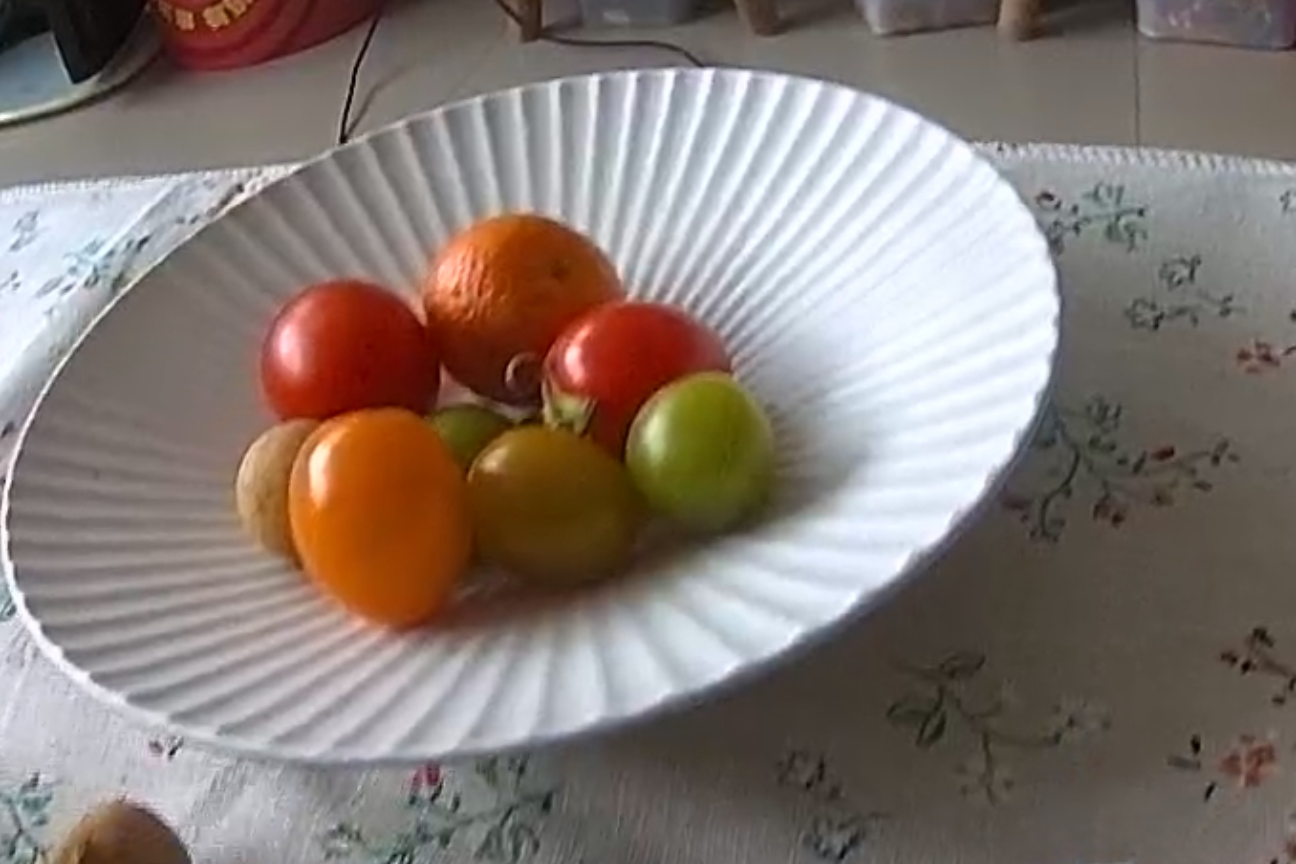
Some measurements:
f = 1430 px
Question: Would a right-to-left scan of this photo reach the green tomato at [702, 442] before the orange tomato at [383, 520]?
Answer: Yes

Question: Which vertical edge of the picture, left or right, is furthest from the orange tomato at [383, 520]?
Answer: Right

